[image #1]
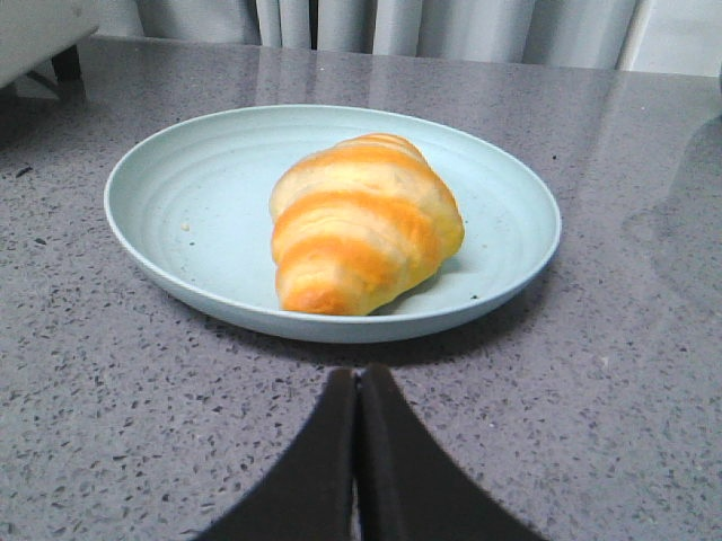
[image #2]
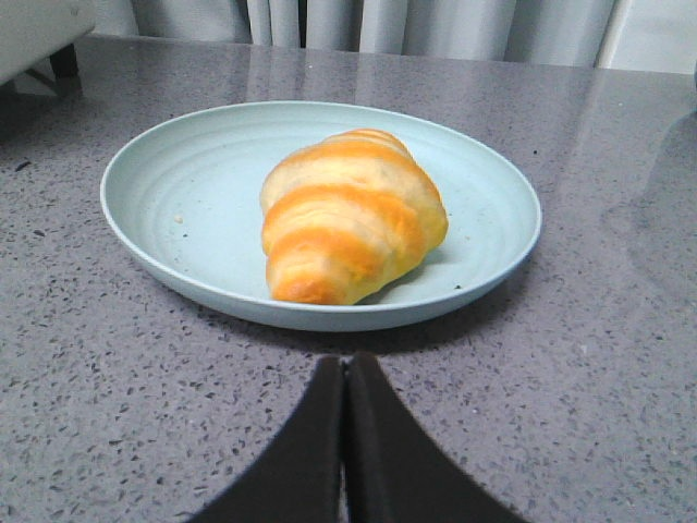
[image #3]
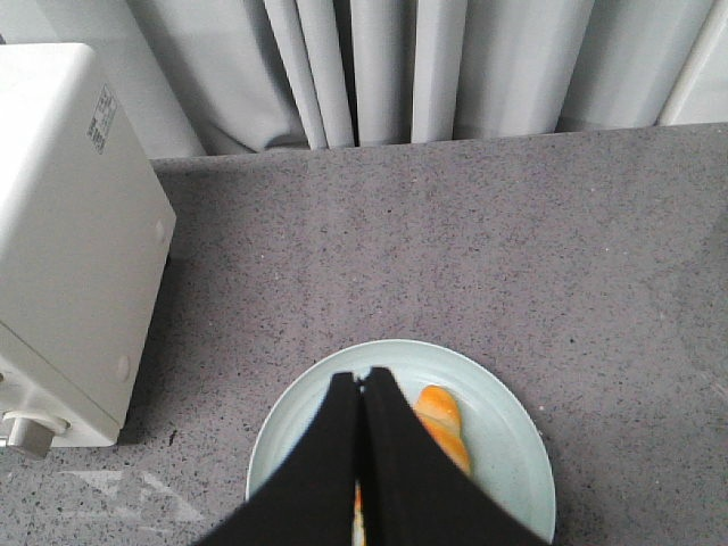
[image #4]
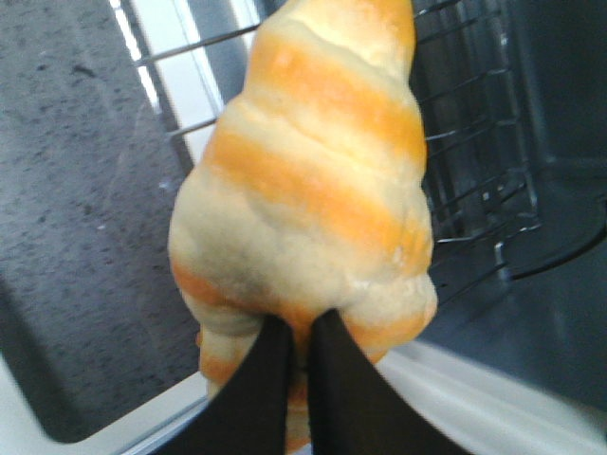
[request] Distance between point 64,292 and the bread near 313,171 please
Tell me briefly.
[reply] ~14.8 cm
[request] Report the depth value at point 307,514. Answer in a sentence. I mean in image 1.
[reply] It's roughly 6.5 cm from the lens.
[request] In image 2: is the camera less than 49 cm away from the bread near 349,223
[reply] Yes
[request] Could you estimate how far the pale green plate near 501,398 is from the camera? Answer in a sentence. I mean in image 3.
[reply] The pale green plate near 501,398 sits about 39.8 cm away.
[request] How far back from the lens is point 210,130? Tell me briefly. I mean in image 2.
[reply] 30.6 cm, roughly.
